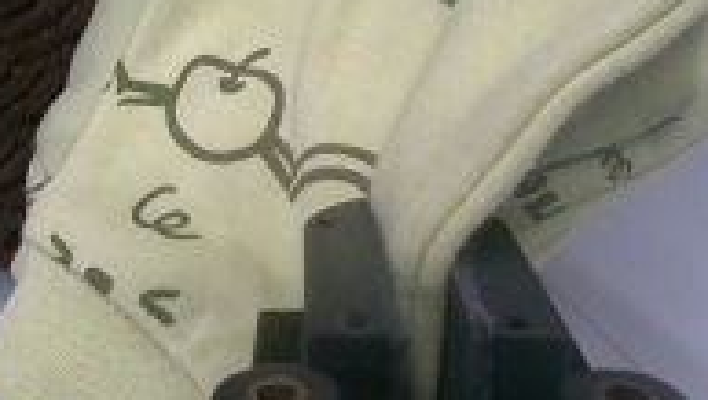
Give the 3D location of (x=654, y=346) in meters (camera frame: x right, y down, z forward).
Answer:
(0.084, 0.041, 0.225)

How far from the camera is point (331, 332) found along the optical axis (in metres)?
0.078

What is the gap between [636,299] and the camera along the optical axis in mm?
232

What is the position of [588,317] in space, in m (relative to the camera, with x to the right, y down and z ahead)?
(0.069, 0.035, 0.235)

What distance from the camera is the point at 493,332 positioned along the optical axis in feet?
0.251

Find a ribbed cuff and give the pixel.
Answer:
(82, 379)

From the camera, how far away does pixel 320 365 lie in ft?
0.256

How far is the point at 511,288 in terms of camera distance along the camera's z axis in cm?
8.4

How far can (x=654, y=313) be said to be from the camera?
22.9cm

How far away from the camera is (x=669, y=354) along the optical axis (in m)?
0.222

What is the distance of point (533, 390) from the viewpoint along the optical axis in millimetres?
77
